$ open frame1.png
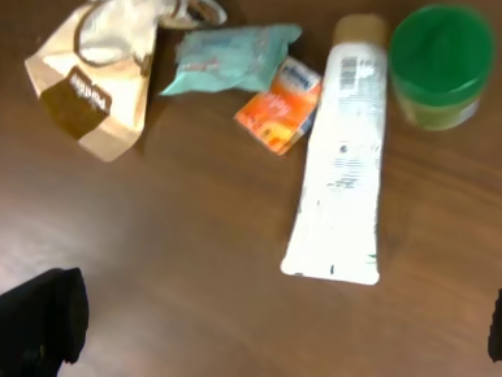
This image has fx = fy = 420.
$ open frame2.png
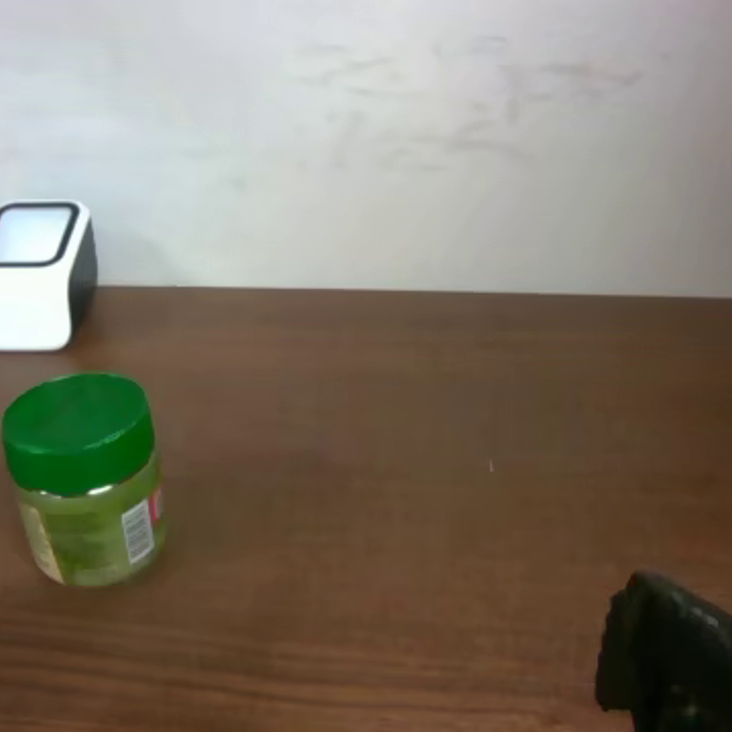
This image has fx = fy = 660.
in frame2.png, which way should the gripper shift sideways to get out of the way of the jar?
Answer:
right
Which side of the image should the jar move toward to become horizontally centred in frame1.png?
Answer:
left
